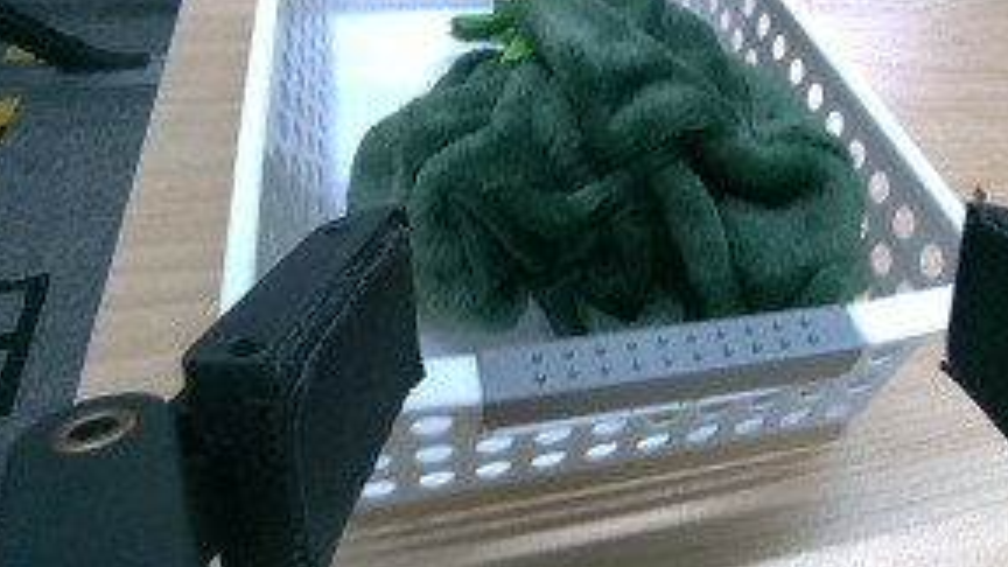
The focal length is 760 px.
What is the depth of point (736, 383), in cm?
15.8
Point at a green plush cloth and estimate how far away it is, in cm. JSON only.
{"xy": [624, 183], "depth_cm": 20.7}
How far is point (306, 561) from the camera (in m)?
0.07
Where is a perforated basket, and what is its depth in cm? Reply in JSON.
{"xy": [530, 407], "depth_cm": 14.6}
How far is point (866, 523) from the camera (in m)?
0.21
